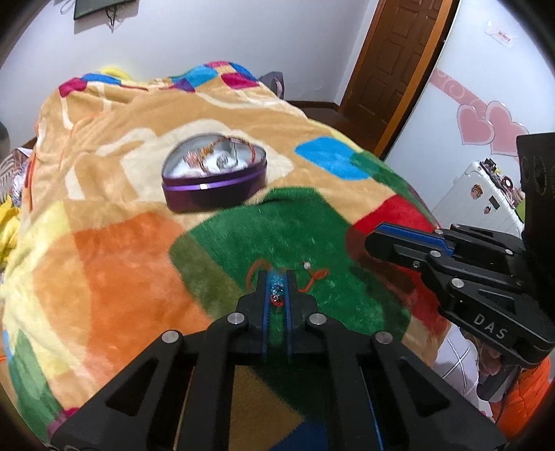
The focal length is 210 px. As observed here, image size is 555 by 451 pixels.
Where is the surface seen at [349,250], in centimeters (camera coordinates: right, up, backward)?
(6.1, -2.3, -17.6)

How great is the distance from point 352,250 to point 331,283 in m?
0.041

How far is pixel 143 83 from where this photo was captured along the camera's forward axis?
50.9cm

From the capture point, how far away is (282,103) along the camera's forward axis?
570 millimetres

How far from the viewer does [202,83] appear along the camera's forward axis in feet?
1.835

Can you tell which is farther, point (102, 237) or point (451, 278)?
point (102, 237)

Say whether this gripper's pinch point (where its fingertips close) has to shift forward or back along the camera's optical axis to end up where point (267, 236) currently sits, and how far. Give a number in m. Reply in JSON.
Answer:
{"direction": "forward", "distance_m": 0.041}

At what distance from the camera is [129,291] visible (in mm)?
97

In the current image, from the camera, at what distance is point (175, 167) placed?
0.184 meters

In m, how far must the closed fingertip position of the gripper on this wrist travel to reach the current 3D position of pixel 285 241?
0.045

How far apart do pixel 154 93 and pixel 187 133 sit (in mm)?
141

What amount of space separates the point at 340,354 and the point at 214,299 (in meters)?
0.093

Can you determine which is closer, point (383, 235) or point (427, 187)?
point (383, 235)

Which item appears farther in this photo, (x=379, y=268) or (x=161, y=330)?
(x=379, y=268)

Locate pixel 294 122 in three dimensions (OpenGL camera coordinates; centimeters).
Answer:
(2.7, 16.6, -32.2)

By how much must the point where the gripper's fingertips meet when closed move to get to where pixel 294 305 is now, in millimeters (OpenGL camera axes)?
(8, -2, 38)

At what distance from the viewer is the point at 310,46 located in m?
1.293

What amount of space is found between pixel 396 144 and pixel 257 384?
1.287m

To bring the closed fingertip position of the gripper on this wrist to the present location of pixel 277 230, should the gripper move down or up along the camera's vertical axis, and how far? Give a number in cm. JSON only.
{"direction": "up", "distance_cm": 2.9}

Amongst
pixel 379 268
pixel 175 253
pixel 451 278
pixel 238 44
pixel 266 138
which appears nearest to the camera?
pixel 451 278

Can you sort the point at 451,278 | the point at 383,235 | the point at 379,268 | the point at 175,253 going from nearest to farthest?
the point at 451,278 → the point at 383,235 → the point at 175,253 → the point at 379,268

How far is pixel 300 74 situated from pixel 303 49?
0.245 meters

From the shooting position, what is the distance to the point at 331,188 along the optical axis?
0.221m

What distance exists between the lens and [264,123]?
302mm

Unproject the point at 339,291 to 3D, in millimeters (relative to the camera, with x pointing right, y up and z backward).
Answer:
(45, -50, -148)

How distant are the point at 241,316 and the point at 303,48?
1901 mm

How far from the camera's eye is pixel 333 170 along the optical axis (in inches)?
9.78
